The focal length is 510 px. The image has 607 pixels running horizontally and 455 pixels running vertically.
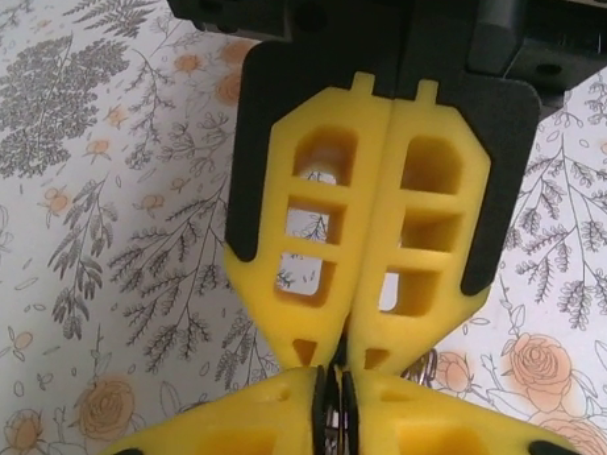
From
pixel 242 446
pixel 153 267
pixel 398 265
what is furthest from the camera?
pixel 153 267

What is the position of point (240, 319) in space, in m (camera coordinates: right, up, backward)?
(-0.031, -0.046, -0.261)

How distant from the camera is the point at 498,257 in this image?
9.5 centimetres

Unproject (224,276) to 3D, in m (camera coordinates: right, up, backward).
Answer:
(-0.042, -0.026, -0.277)

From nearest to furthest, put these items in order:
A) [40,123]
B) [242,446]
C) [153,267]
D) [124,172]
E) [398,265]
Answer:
[242,446] < [398,265] < [153,267] < [124,172] < [40,123]

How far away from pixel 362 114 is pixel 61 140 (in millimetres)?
323

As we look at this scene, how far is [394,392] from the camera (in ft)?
0.264

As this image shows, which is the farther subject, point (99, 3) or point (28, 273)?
point (99, 3)

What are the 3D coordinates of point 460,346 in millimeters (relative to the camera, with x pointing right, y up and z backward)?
(72, -55, -236)

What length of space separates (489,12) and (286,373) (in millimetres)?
70

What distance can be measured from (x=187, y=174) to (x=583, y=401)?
0.243 m

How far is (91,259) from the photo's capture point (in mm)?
297

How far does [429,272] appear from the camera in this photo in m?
0.098

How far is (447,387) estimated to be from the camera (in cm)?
22.7

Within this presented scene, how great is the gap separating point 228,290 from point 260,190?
0.608 feet

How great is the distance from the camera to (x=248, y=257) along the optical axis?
96 millimetres

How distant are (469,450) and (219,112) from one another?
0.312m

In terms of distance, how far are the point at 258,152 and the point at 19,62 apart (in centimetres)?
41.2

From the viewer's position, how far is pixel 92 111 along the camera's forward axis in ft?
1.210

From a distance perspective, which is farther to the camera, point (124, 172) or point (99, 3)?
point (99, 3)

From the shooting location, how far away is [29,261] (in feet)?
0.992

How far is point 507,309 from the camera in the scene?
0.795 feet

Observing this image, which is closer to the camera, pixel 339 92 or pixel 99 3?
pixel 339 92
